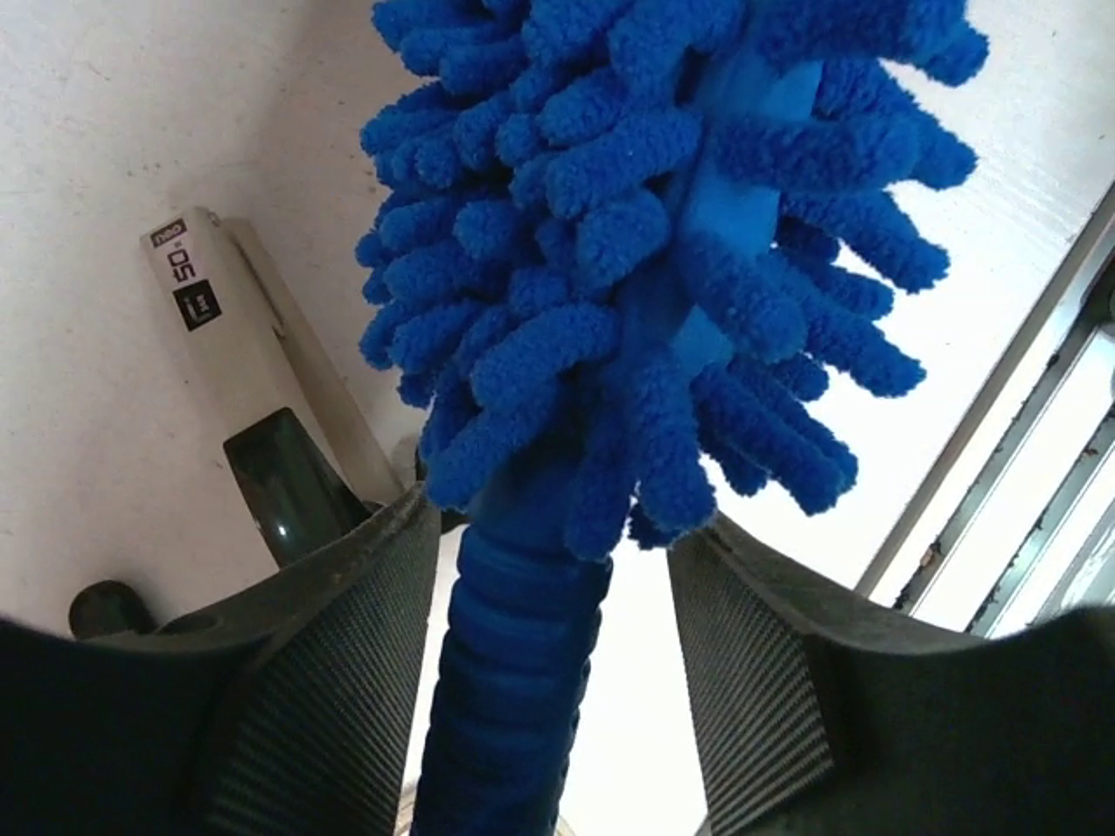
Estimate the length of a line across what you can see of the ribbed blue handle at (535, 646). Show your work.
True span ≈ 1.9 cm
Edge pixels: (450, 630), (587, 656)
Apparent span = √((587 - 450)² + (656 - 630)²) = 139 px
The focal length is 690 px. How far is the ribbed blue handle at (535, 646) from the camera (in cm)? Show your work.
Depth = focal length × true span / apparent span = 690 × 1.9 / 139 = 9.4 cm
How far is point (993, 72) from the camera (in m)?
0.254
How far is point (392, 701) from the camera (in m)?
0.111
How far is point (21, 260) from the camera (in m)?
0.266
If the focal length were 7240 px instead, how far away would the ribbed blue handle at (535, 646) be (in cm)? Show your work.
Depth = focal length × true span / apparent span = 7240 × 1.9 / 139 = 99.0 cm
